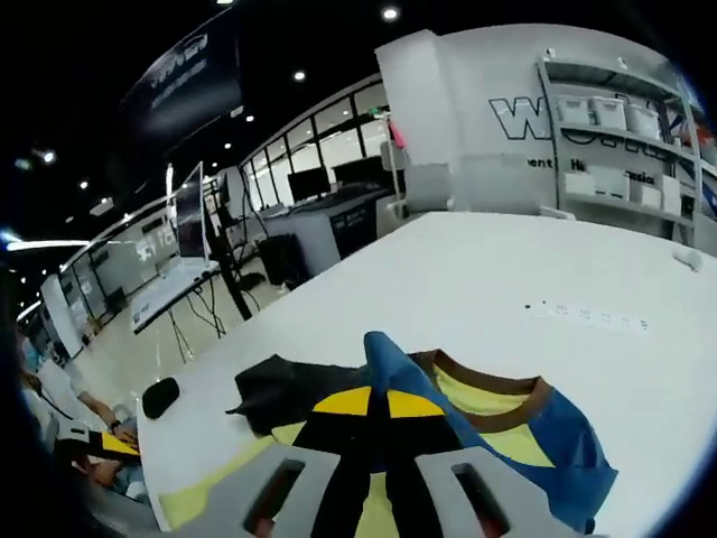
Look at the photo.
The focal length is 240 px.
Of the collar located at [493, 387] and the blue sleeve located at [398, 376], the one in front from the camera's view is the blue sleeve.
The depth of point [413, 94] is 6.1 ft.
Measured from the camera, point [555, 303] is 1.0 ft away.
